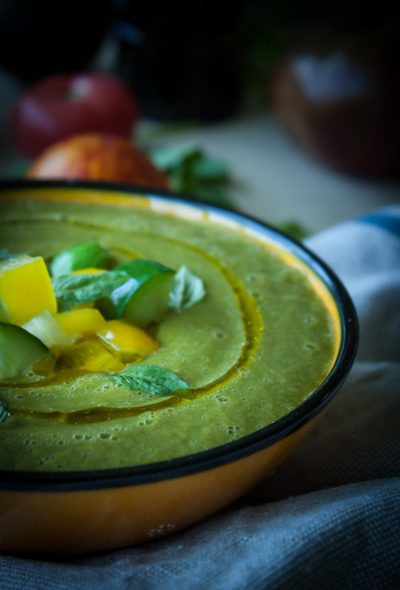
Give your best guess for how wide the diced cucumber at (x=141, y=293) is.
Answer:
Approximately 2.2 cm.
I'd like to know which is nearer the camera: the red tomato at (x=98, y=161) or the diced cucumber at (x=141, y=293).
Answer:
The diced cucumber.
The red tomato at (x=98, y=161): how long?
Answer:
Approximately 6.3 cm.
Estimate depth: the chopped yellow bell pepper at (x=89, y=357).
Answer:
Approximately 30.6 cm.
